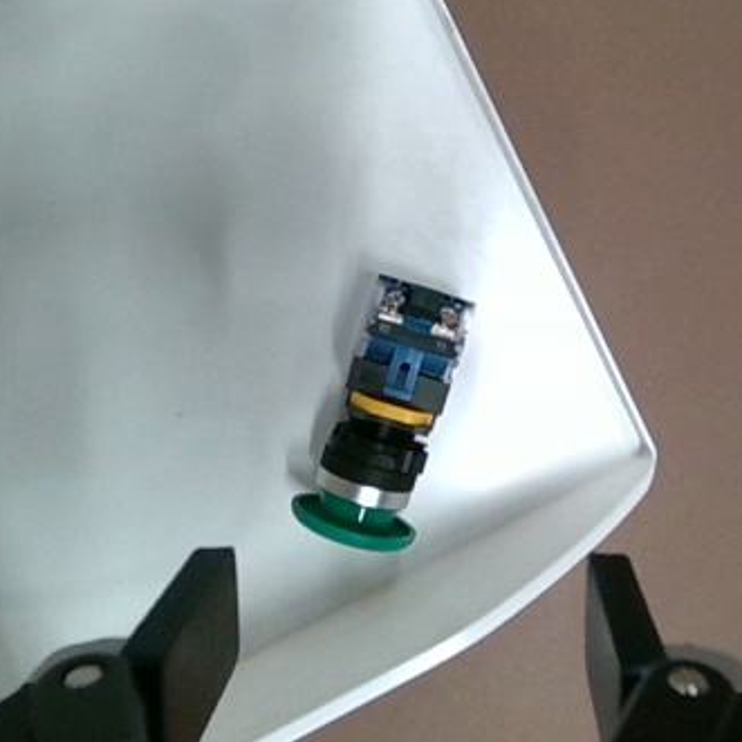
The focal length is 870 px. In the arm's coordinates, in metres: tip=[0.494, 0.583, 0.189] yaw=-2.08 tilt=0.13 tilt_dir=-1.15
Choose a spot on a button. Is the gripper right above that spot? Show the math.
Button: pixel (391, 411)
Going straight down, the gripper lands at: (409, 468)
Gap right in the image: about -0.005 m
Gap up in the image: about 0.018 m
Image right, in the arm's axes = (cos(yaw), sin(yaw)) = (cos(-2.08), sin(-2.08)) = (-0.487, -0.873)
Image up, in the arm's axes = (-sin(yaw), cos(yaw)) = (0.873, -0.487)
Move = gap right * image right + gap up * image up = -0.005 * (-0.487, -0.873) + 0.018 * (0.873, -0.487) = (0.018, -0.004) m
Target = tip + move = (0.494, 0.583) + (0.018, -0.004) = (0.512, 0.579) m
Distance to move = sqrt(0.018^2 + (-0.004)^2) = 0.018 m
Lined up (within 0.02 m)? 0.018 < 0.02, so yes
